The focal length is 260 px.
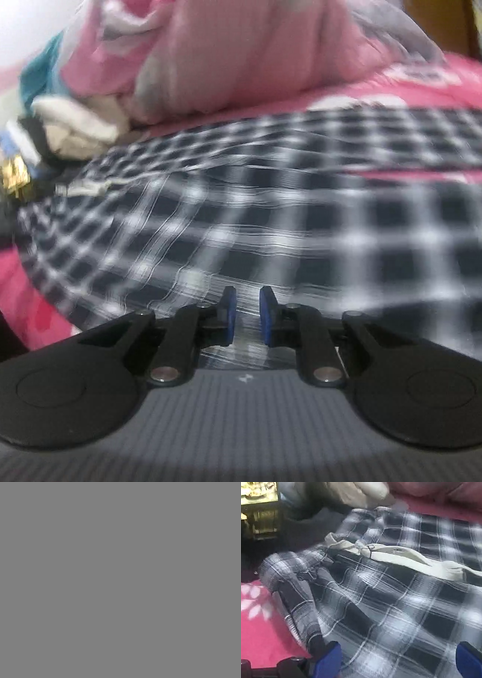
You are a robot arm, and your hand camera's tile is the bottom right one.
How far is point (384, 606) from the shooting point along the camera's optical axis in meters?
0.236

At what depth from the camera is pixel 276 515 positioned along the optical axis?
30.1cm

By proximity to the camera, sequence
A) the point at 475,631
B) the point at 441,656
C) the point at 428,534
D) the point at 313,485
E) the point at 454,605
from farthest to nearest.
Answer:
the point at 428,534
the point at 313,485
the point at 454,605
the point at 475,631
the point at 441,656

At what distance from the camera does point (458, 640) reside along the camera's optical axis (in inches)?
8.46

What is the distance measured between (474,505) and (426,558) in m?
0.306

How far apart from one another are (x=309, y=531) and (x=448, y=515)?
31.6 cm

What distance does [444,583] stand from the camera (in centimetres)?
28.3

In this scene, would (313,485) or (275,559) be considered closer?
(275,559)

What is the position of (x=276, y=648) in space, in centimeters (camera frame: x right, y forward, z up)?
(-7.4, 20.7, -5.7)

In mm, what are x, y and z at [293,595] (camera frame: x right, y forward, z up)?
(-58, 213, -13)

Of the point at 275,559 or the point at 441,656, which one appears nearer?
the point at 441,656

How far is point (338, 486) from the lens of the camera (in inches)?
15.07

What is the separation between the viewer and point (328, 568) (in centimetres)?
27.9

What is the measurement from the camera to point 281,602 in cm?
21.0

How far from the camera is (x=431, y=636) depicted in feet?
0.694

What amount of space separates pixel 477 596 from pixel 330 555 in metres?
0.174

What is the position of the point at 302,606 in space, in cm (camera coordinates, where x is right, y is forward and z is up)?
(-4.8, 20.5, -2.1)

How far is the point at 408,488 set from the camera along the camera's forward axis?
1.754 ft

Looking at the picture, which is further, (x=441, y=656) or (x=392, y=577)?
(x=392, y=577)

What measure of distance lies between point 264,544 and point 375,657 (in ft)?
0.652

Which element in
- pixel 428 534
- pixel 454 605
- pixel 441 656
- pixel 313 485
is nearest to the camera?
pixel 441 656

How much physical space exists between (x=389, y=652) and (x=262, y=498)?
0.226m

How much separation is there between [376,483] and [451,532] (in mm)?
167
